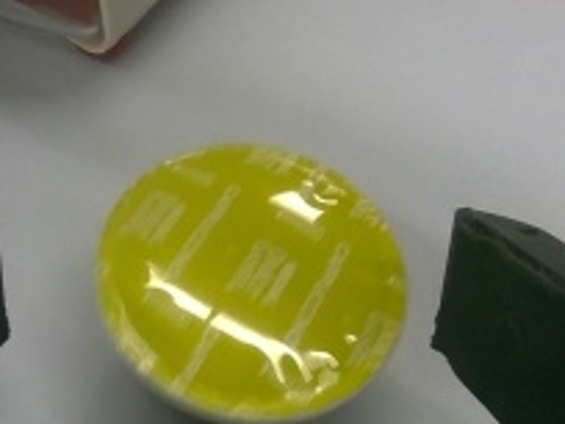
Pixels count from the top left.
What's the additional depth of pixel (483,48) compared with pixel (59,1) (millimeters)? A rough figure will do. 52 mm
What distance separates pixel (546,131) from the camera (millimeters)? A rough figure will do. 180 mm
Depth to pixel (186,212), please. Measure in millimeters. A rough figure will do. 114 mm
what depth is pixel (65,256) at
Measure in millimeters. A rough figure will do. 141 mm
